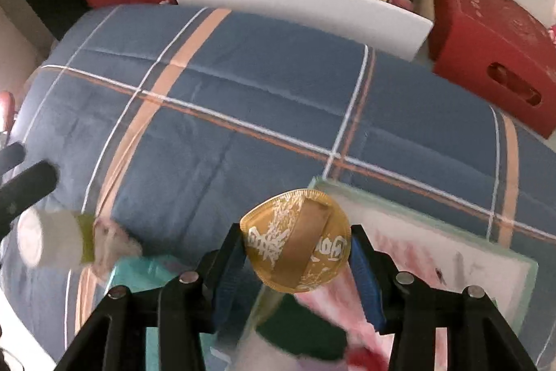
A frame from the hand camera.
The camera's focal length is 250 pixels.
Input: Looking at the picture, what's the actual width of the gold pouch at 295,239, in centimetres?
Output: about 5.0 centimetres
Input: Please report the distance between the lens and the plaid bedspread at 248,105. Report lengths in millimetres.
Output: about 249 millimetres
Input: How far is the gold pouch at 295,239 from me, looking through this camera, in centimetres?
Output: about 10.9 centimetres
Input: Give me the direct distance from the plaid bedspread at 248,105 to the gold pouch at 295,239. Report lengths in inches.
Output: about 6.9 inches
